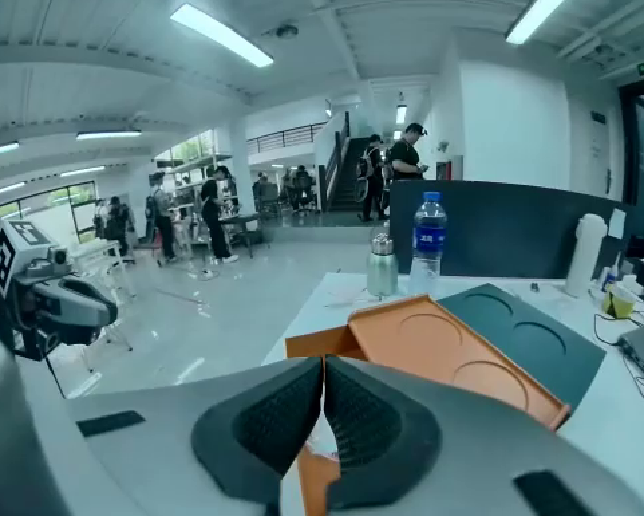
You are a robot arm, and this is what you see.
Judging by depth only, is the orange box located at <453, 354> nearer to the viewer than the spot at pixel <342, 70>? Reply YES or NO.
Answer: YES.
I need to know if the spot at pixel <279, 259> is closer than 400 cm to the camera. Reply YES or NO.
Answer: YES.
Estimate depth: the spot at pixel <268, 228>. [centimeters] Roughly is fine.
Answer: I'd say 391 cm.
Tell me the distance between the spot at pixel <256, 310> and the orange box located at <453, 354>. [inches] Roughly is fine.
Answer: It's about 72 in.
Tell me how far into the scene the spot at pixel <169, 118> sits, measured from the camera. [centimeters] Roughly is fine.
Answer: Somewhere near 280 cm.
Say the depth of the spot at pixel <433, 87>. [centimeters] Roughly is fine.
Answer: 242 cm.
